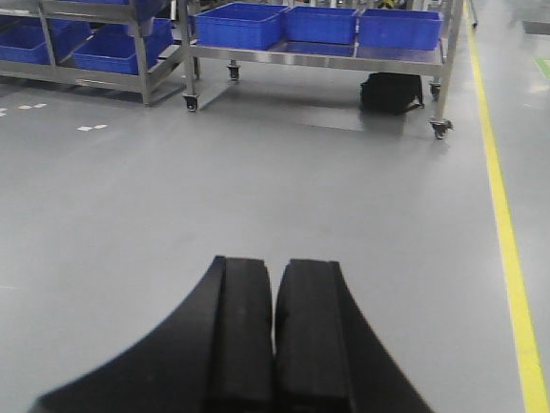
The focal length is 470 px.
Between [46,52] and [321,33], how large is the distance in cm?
169.9

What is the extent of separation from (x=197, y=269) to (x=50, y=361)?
0.50m

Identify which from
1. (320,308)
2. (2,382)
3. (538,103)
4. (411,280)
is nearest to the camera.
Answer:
(320,308)

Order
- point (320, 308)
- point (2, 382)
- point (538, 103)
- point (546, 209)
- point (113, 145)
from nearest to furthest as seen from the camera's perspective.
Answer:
point (320, 308), point (2, 382), point (546, 209), point (113, 145), point (538, 103)

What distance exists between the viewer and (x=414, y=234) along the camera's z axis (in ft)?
5.70

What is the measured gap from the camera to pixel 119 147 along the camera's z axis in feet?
7.64

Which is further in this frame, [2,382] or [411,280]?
[411,280]

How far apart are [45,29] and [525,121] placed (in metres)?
2.81

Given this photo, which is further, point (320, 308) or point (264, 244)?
point (264, 244)

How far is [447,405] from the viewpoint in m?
1.15

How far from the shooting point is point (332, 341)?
0.292 ft

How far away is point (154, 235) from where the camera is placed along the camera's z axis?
170.6cm

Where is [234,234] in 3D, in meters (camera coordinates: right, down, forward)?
(-0.150, 0.100, 1.716)

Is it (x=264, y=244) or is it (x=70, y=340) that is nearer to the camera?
(x=70, y=340)

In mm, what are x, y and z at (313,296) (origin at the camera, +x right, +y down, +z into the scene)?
(8, 19, 103)

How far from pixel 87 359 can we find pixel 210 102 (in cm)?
196.0

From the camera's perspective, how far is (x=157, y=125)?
256.8 centimetres

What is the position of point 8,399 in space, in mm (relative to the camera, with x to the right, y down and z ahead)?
(-635, 458, 1132)

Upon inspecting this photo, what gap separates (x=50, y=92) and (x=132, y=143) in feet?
3.33

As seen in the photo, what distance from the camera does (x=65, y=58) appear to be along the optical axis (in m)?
2.90

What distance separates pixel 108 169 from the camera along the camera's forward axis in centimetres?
212.5

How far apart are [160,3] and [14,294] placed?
2044mm

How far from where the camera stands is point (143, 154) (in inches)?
88.94
